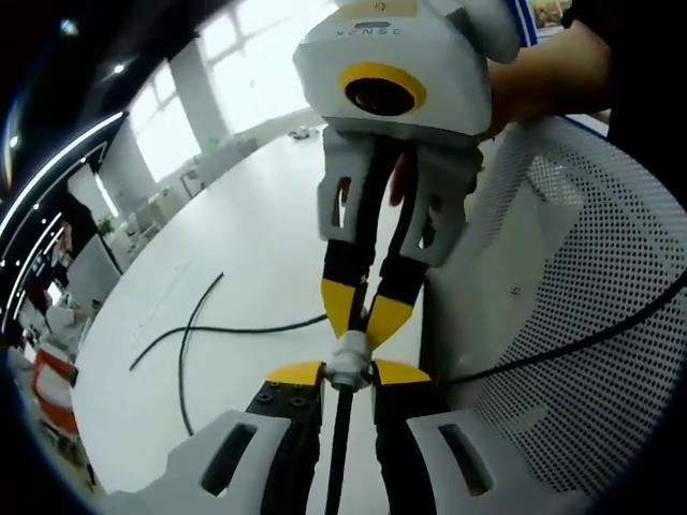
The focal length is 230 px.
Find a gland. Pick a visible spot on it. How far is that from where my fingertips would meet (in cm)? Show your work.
Where the fingertips would meet: pixel (351, 365), depth ≈ 11.6 cm
Gland: pixel (346, 366), depth ≈ 10.0 cm
Ahead = object depth − fingertip depth = 10.0 − 11.6 = -1.6 cm
Right of the fingertips ≈ -0.3 cm
Down from the fingertips ≈ -0.8 cm
Total distance = √(ahead² + right² + down²) = √((-1.6)² + (-0.3)² + (-0.8)²) = 1.8 cm
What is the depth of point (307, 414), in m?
0.062
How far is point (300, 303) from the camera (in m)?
0.319
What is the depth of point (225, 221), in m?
0.618
